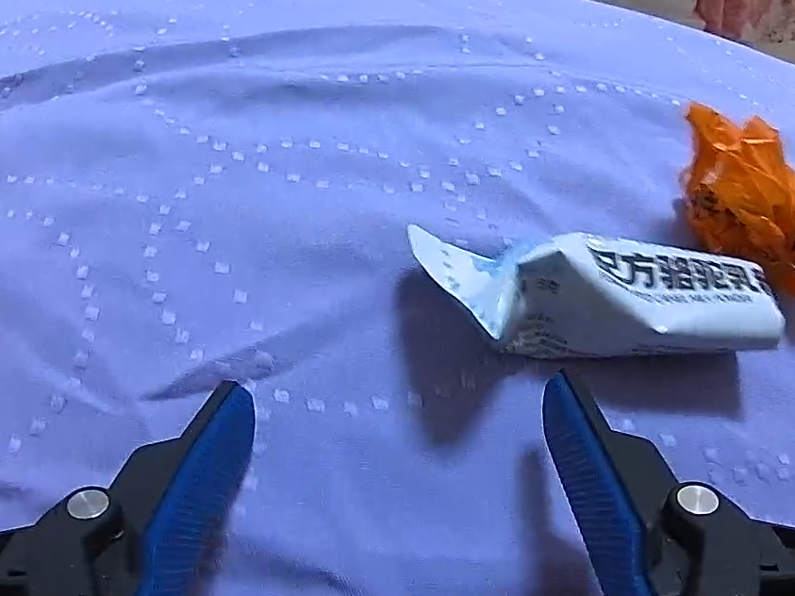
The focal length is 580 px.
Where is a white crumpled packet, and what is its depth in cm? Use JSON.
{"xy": [615, 297], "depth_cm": 12.3}
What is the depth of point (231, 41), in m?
0.213
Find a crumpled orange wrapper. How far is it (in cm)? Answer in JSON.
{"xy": [755, 195], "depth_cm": 13.7}
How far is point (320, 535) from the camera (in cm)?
10.7
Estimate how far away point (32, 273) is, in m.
0.139
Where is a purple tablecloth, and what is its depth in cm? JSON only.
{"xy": [10, 174], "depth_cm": 16.0}
